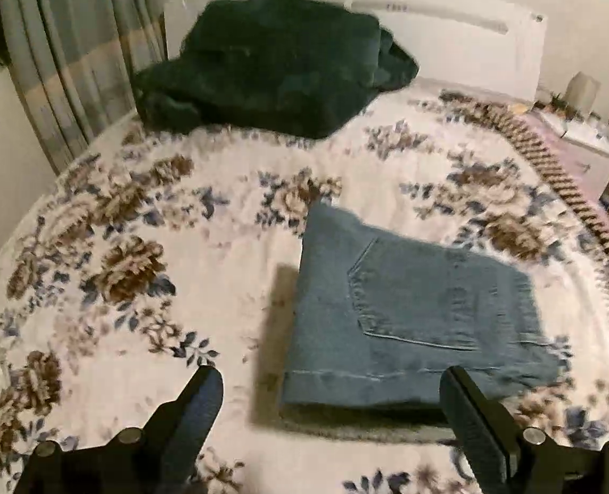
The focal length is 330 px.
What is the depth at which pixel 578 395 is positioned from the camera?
1.056 feet

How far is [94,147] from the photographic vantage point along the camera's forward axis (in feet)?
3.004

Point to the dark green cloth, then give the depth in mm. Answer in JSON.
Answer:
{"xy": [274, 62], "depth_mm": 841}

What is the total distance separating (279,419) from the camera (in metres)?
0.370

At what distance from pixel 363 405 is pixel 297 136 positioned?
716mm

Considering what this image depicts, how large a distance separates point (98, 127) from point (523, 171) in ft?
4.983

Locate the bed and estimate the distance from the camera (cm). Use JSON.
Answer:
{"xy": [178, 376], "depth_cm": 41.6}

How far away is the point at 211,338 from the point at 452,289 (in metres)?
0.337

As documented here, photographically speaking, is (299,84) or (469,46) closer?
(299,84)

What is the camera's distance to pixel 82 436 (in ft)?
1.132

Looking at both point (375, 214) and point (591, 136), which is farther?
point (591, 136)

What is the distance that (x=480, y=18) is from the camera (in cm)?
95.5

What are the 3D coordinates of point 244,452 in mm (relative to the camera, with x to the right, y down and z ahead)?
(-80, 252, 343)

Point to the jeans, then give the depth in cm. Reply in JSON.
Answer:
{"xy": [412, 323], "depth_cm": 29.8}

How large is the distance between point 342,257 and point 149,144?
78.4 cm

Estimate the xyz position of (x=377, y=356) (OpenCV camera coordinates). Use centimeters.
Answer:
(6.5, 9.7, 27.3)

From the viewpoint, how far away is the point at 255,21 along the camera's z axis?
2.870 ft

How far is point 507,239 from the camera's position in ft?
1.795

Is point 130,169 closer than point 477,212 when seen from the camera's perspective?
No

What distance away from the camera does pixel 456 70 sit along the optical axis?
1.113 metres
